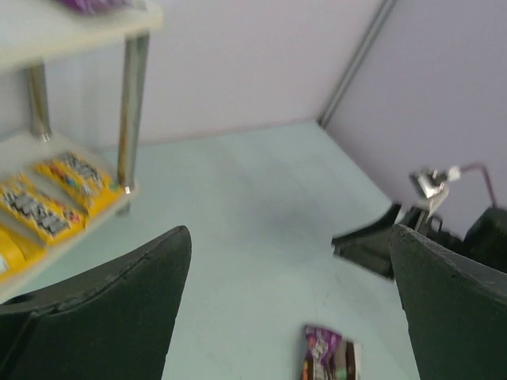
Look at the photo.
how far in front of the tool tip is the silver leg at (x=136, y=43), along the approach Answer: Roughly 284 mm
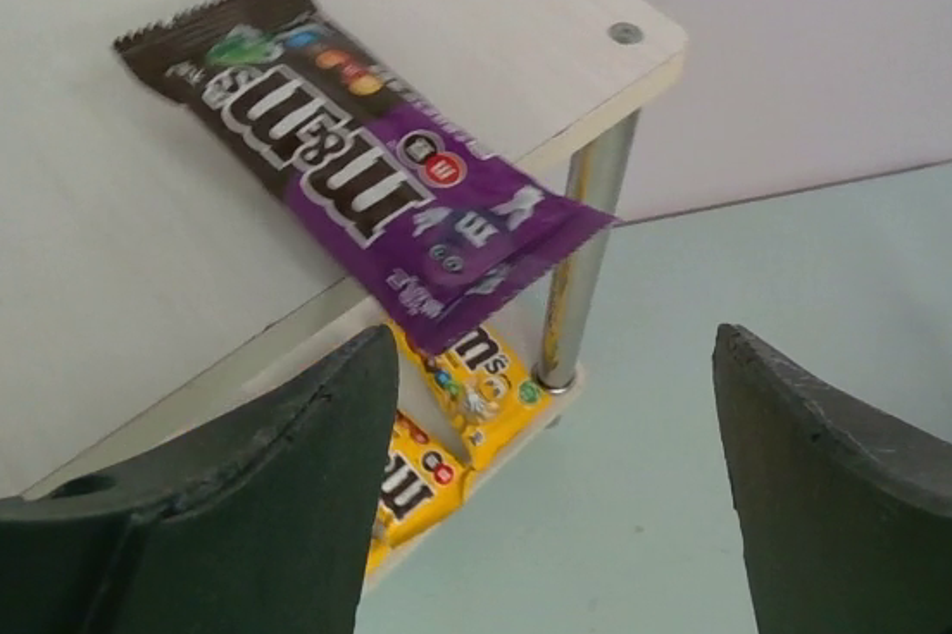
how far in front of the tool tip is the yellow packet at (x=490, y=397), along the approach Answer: Roughly 140 mm
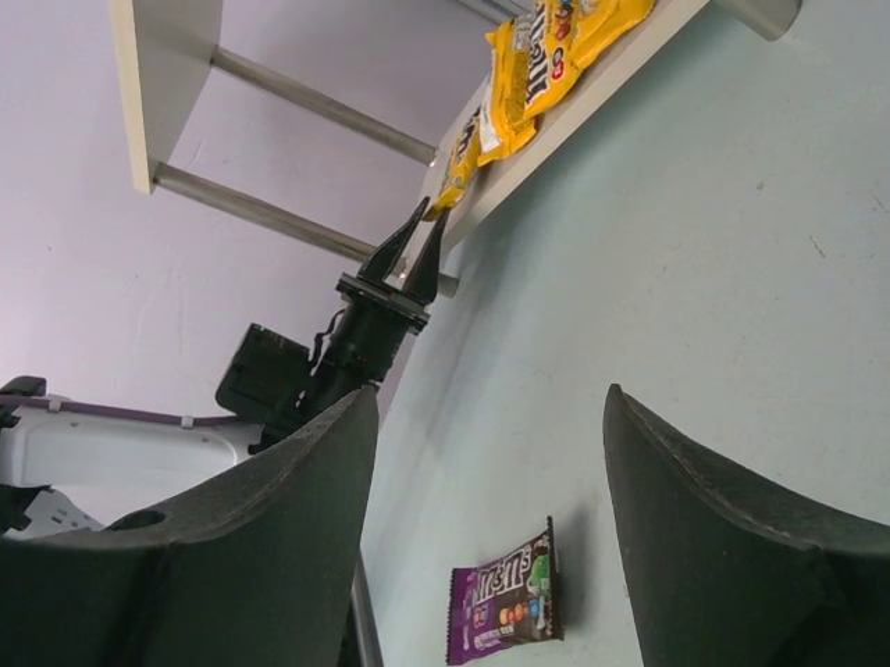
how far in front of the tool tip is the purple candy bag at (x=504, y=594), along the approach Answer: Roughly 22 mm
